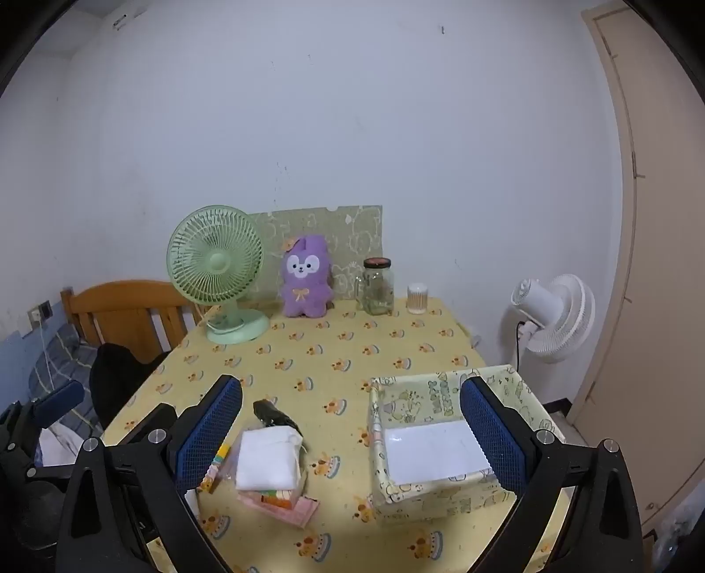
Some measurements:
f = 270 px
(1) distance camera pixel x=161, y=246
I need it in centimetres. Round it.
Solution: About 74 cm.
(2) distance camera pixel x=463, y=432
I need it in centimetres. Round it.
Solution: About 32 cm.
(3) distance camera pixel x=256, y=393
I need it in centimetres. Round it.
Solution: About 44 cm.
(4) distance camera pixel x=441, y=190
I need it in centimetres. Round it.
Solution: About 71 cm.
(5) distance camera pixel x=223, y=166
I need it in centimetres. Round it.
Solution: About 66 cm.
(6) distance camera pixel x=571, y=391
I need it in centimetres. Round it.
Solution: About 103 cm.
